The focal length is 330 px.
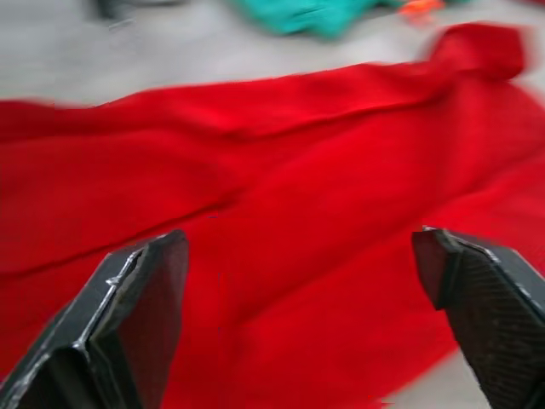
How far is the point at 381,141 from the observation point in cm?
21.4

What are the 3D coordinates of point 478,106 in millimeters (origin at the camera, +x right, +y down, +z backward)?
(150, -70, -238)

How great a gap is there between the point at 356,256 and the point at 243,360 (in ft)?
0.239

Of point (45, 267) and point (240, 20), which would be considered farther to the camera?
point (240, 20)

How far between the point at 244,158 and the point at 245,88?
6.1 cm

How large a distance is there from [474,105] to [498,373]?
0.226 m

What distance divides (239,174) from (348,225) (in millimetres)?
68

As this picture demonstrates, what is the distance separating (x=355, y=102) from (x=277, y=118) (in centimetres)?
5.9

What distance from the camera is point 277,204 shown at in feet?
0.594

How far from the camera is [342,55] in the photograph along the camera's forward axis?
0.277 m

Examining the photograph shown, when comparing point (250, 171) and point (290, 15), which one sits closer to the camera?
point (250, 171)

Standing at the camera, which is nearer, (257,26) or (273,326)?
(273,326)

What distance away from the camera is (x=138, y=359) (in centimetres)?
6.3

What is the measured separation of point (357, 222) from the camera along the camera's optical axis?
0.176 metres

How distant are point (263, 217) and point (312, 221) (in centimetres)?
2.6

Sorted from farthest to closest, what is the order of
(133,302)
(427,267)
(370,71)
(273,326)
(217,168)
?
(370,71)
(217,168)
(273,326)
(427,267)
(133,302)

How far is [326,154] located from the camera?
203 millimetres

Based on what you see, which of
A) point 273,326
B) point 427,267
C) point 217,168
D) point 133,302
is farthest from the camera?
point 217,168

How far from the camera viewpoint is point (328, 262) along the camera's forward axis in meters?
0.163

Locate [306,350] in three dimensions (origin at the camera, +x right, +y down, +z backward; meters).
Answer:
(0.014, 0.060, -0.134)

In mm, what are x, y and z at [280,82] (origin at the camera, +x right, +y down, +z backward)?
(6, -85, -235)

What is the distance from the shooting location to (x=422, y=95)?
0.801 feet

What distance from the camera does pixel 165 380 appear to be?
0.076m
